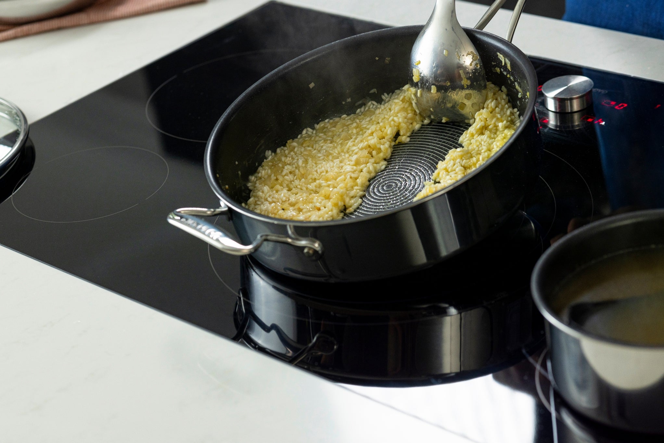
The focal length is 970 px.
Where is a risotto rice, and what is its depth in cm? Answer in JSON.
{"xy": [364, 153], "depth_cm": 82.1}
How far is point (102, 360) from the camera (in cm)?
68.2
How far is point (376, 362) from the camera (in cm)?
65.5
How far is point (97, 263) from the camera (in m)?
0.77
